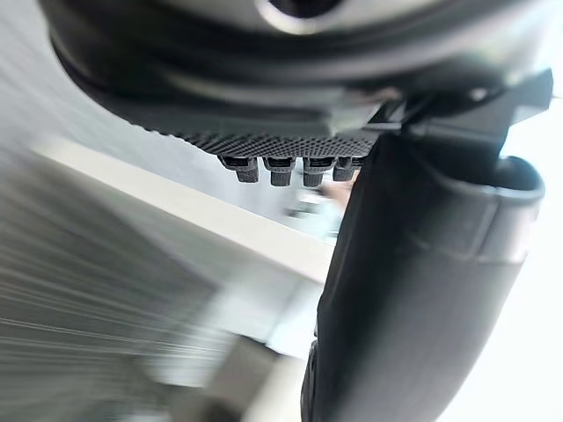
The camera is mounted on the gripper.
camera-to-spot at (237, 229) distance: 37 cm
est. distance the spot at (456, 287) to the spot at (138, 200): 50 cm
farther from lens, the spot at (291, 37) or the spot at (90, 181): the spot at (90, 181)
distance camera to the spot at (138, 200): 44 cm
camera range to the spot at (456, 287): 5 cm
